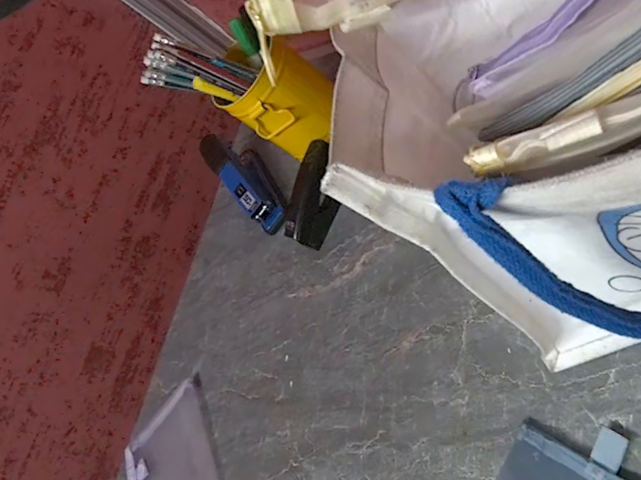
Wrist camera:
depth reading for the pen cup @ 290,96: 680 mm
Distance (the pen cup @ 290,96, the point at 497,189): 489 mm
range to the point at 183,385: 748 mm
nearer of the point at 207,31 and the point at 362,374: the point at 362,374
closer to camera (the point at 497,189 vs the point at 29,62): the point at 497,189
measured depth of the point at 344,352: 591 mm
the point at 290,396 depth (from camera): 624 mm
